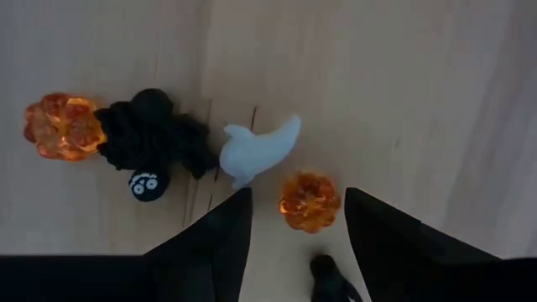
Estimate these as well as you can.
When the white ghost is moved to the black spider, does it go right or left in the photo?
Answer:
left
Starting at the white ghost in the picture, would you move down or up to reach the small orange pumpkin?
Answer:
down
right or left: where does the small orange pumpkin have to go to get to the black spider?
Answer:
left
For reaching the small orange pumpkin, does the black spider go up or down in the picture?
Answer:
down
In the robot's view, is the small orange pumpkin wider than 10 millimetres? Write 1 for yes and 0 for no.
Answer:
1
